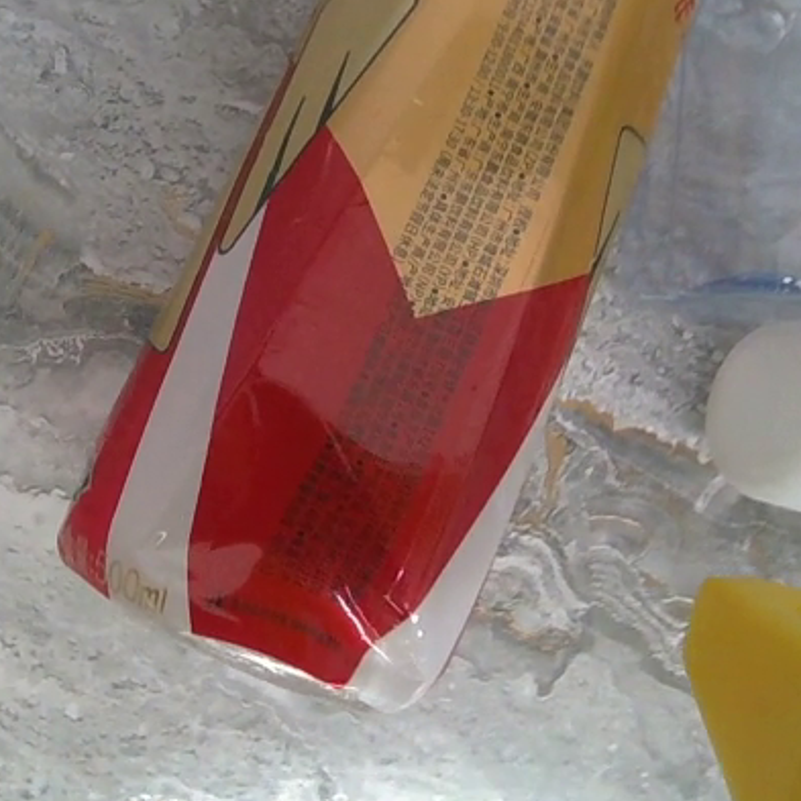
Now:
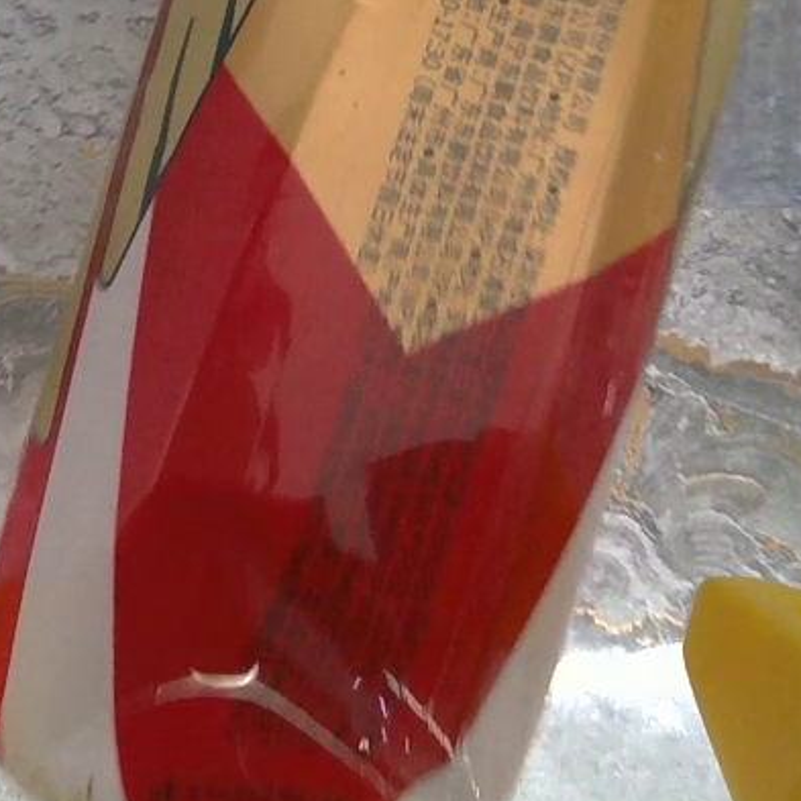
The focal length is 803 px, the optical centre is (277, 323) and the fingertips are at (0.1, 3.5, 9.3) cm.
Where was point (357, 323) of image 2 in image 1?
[388, 294]
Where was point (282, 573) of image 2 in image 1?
[318, 452]
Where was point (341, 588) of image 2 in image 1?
[354, 469]
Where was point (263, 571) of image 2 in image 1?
[306, 448]
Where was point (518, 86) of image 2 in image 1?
[501, 166]
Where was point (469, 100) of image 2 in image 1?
[471, 170]
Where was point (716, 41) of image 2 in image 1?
[621, 164]
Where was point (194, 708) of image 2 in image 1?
[245, 540]
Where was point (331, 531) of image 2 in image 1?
[353, 429]
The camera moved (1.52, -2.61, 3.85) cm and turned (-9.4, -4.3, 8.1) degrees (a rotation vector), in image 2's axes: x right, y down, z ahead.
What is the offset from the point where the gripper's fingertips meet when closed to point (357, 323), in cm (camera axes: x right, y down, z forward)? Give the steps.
Same point in image 1: (388, 294)
Lens distortion: small
Corrected for the turn = (388, 294) rotated by (9.4, 4.3, -8.1) degrees = (438, 139)
Disparity in y = 139 - 323 = -184 px
Pixels from centre = 139 - 323 = -184 px
Depth = (focal length * move down - pixels from centre * move ahead) / disparity = (803 * (-2.61) - (-184) * 3.85) / (-184) = (-2095.83 - (-708.4)) / (-184) = -1387.43 / (-184) = 7.5 cm
Right of the camera = (x - centre x) * depth / focal length = (357 - 277) * 7.5 / 803 = 0.7 cm
Down from the camera = (y - centre y) * depth / focal length = (323 - 323) * 7.5 / 803 = 0.0 cm
From the fingertips = (right, down, depth) - fingertips = (0.7, 0.0, 7.5) - (0.1, 3.5, 9.3) = (0.6, -3.5, -1.8) cm
Between the fingers? no
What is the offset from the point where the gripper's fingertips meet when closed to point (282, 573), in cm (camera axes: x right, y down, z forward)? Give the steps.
Same point in image 1: (318, 452)
Lens distortion: small
Corrected for the turn = (318, 452) rotated by (9.4, 4.3, -8.1) degrees = (386, 309)
Disparity in y = 309 - 573 = -264 px
Pixels from centre = 309 - 323 = -14 px
Depth = (focal length * move down - pixels from centre * move ahead) / disparity = (803 * (-2.61) - (-14) * 3.85) / (-264) = (-2095.83 - (-53.9)) / (-264) = -2041.93 / (-264) = 7.7 cm
Right of the camera = (x - centre x) * depth / focal length = (282 - 277) * 7.7 / 803 = 0.0 cm
Down from the camera = (y - centre y) * depth / focal length = (573 - 323) * 7.7 / 803 = 2.4 cm
From the fingertips = (right, down, depth) - fingertips = (0.0, 2.4, 7.7) - (0.1, 3.5, 9.3) = (-0.1, -1.1, -1.6) cm
Between the fingers? maybe
